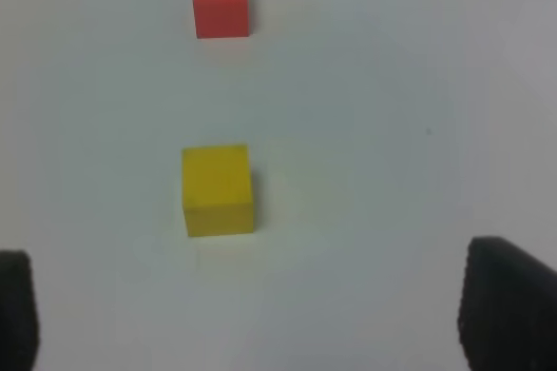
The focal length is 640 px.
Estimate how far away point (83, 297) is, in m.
0.375
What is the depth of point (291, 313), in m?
0.363
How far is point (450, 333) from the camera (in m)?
0.351
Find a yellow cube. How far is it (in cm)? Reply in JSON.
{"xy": [217, 204], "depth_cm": 36.8}
